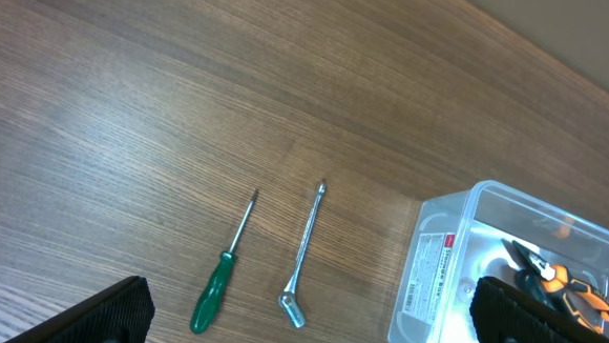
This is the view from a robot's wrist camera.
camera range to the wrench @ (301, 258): 340 millimetres
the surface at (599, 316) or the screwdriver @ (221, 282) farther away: the surface at (599, 316)
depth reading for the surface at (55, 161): 307 millimetres
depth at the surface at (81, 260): 299 millimetres
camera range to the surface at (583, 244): 347 millimetres
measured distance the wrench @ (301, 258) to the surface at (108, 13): 307 millimetres
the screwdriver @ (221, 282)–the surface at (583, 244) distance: 372 millimetres
